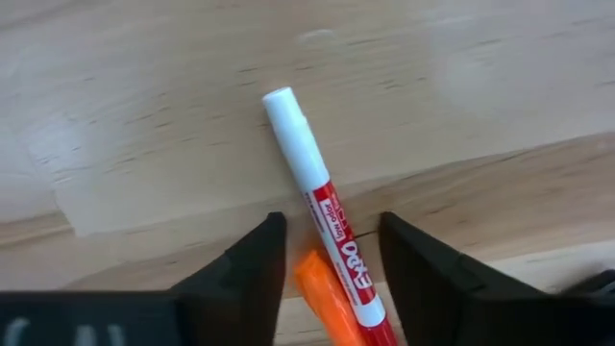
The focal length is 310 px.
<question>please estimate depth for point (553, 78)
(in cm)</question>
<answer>~7.6 cm</answer>
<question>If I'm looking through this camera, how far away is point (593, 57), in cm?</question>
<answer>~7.4 cm</answer>
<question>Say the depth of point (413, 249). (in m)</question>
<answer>~0.080 m</answer>
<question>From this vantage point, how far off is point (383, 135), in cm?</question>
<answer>~8.1 cm</answer>
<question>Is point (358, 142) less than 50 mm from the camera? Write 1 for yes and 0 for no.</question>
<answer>0</answer>
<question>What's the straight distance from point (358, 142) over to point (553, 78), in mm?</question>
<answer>~50 mm</answer>
